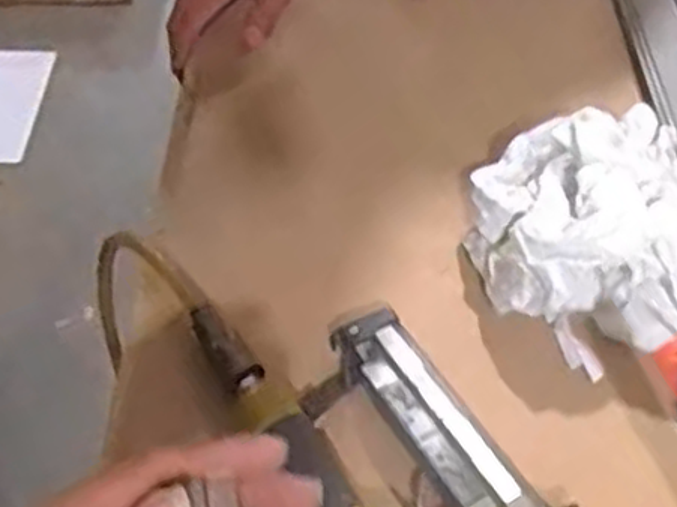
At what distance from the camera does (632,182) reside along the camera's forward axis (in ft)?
1.96

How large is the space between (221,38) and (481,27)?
21.9 centimetres

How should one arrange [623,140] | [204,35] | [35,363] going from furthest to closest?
1. [35,363]
2. [204,35]
3. [623,140]

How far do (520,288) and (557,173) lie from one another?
0.323 ft

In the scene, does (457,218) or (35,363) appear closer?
(457,218)

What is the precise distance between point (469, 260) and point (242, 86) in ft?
0.77

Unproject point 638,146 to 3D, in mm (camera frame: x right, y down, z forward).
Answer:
(196, -70, 620)

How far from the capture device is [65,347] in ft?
5.45

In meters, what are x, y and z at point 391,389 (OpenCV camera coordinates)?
(0.031, 0.078, 0.551)

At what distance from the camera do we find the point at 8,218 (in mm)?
1766

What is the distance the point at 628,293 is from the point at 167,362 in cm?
28.0

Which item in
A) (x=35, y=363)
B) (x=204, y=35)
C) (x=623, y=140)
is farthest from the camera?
(x=35, y=363)

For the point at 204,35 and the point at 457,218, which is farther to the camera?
the point at 204,35

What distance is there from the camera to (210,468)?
33.0 centimetres

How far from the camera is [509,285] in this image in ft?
1.94

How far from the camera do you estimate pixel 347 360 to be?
0.59m

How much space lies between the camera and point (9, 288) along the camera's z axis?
167.5cm

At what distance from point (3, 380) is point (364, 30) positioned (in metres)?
1.03

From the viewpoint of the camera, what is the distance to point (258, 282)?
2.162 ft

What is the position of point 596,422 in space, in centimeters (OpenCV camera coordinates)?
(15.7, 10.2, 56.7)

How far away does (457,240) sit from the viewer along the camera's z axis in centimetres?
65.8

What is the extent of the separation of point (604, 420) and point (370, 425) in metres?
0.14
